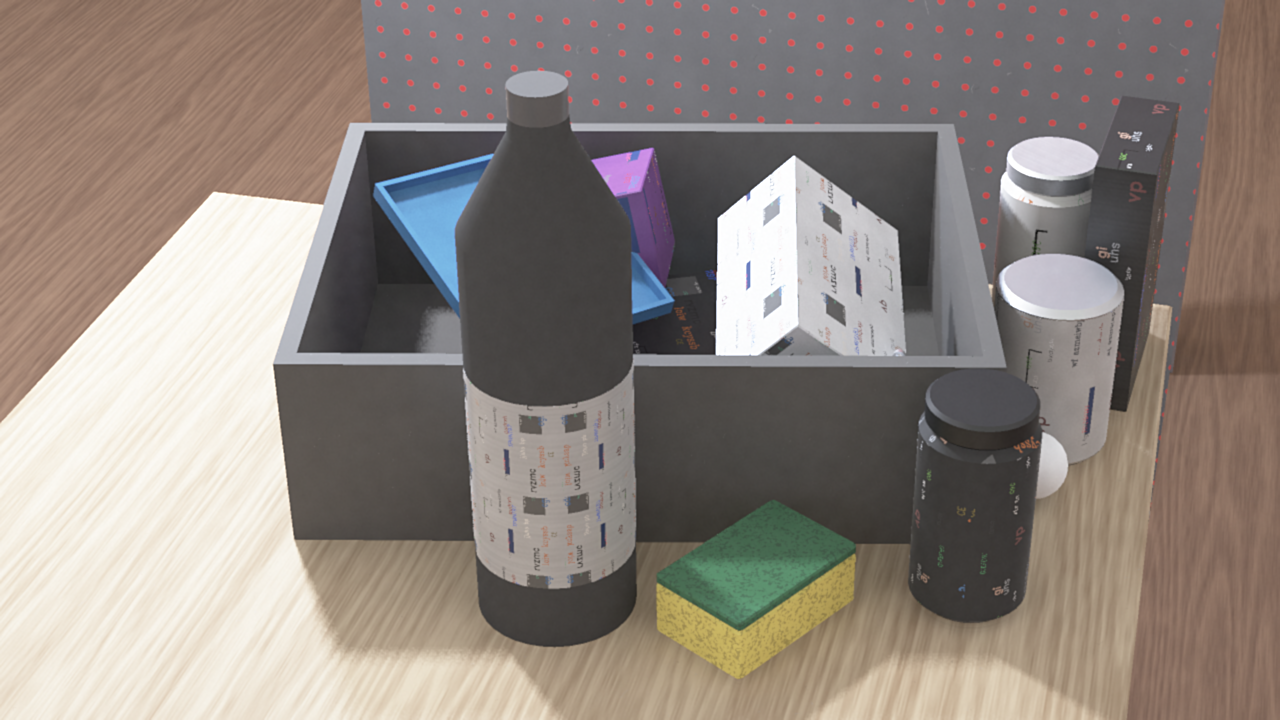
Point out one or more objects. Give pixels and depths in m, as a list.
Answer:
- box (1132, 221): 1.277 m

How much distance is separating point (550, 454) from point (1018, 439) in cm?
24.1

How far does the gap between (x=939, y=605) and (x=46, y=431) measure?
56.7 centimetres

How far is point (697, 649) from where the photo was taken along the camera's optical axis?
114.8cm

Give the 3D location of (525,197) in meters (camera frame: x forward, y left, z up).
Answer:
(1.034, 0.055, 0.078)

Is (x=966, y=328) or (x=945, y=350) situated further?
(x=945, y=350)

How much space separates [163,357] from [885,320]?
1.580ft

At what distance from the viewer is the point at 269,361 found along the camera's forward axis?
140.8 centimetres

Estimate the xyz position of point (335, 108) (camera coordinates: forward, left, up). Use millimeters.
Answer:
(3470, 490, 405)

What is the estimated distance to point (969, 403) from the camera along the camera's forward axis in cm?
112.0

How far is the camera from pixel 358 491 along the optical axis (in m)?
1.22

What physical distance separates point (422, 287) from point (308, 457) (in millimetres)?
291

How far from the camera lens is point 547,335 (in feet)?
3.46

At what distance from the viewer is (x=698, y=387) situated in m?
1.18

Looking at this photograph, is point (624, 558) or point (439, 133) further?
point (439, 133)

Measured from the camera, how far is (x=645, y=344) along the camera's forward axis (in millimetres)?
1341

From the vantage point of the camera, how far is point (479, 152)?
1430 millimetres

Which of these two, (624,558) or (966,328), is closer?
(624,558)
